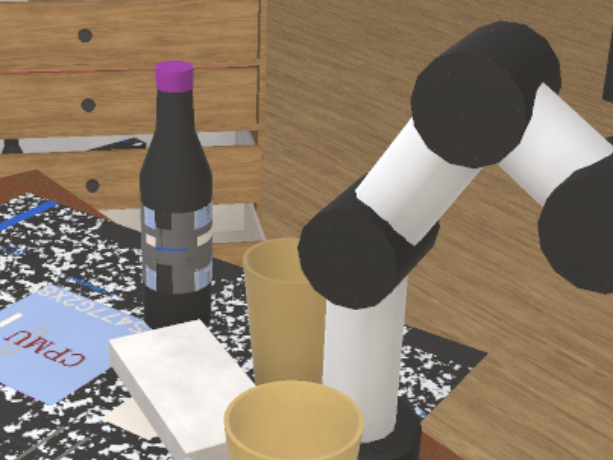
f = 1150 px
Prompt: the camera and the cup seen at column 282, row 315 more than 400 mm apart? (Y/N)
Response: Y

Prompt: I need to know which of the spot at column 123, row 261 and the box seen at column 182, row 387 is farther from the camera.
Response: the spot at column 123, row 261

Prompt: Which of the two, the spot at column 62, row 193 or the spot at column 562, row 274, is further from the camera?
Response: the spot at column 62, row 193

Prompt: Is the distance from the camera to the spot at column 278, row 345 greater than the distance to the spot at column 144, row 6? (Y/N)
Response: N

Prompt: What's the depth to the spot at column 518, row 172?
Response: ~666 mm

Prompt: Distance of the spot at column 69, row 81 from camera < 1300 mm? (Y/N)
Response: N

